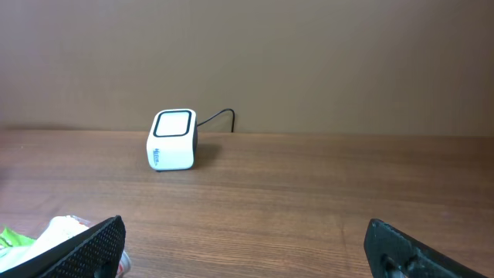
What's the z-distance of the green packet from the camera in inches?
12.5in

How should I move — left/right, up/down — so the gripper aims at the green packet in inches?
left: 11.7in, down: 7.0in

